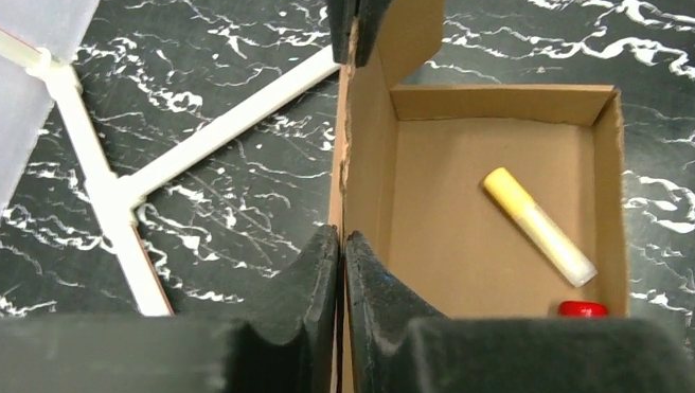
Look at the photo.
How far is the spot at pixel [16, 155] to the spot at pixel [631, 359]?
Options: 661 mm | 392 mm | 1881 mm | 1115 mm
661 mm
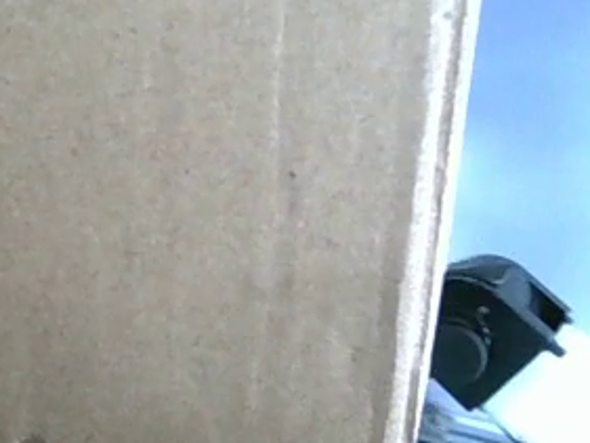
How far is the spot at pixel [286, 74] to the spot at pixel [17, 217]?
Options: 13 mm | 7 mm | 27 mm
27 mm
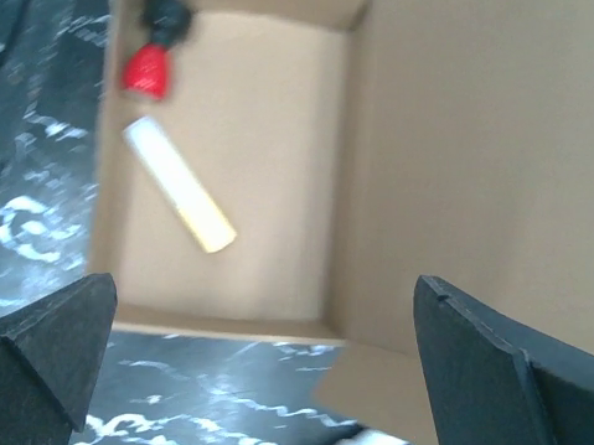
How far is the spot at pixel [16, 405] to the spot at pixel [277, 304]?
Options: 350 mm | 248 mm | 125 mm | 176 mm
350 mm
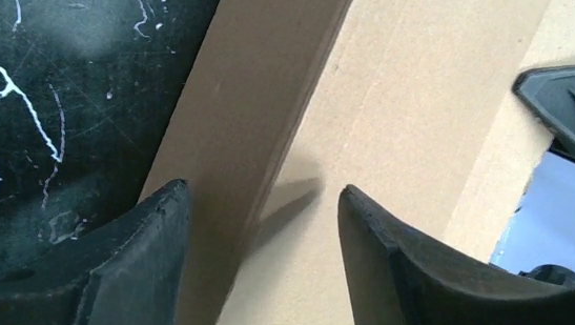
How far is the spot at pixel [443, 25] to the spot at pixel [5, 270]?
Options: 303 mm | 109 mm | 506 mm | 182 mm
182 mm
